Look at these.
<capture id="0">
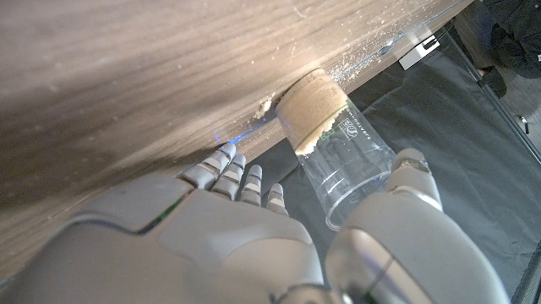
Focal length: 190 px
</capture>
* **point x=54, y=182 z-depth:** 7.9 cm
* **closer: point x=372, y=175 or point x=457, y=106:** point x=372, y=175
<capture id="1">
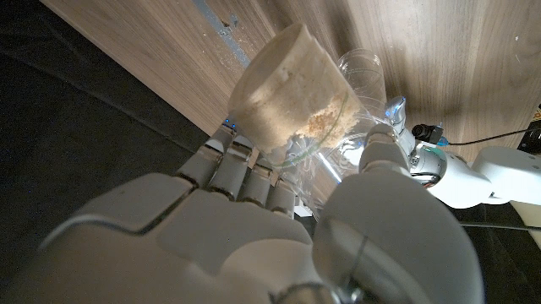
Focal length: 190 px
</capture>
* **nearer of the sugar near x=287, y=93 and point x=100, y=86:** the sugar near x=287, y=93
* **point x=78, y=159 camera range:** 35.6 cm
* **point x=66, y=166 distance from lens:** 34.2 cm
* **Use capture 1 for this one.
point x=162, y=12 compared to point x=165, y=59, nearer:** point x=162, y=12
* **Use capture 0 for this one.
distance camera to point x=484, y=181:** 71.3 cm
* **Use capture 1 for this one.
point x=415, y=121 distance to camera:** 45.0 cm
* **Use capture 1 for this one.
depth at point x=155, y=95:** 49.5 cm
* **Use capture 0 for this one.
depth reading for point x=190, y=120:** 10.6 cm
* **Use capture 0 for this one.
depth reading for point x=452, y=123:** 73.8 cm
